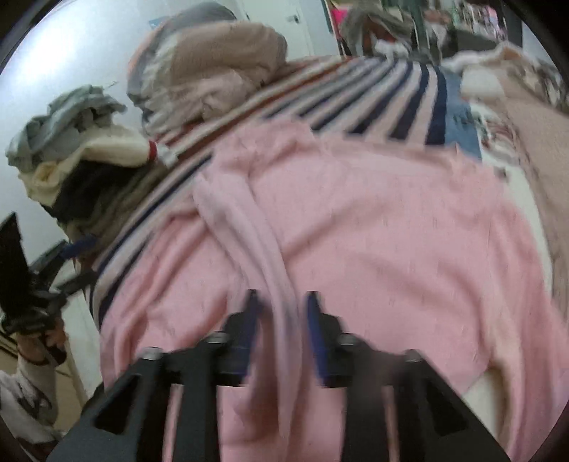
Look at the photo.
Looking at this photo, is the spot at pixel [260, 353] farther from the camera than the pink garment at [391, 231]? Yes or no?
no
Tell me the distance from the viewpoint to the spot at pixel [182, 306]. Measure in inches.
6.9 in
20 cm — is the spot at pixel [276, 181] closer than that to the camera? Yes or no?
no
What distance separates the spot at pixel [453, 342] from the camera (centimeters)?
10.2 cm
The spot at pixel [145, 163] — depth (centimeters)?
33.3 cm
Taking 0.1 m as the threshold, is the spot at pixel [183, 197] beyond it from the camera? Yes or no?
yes
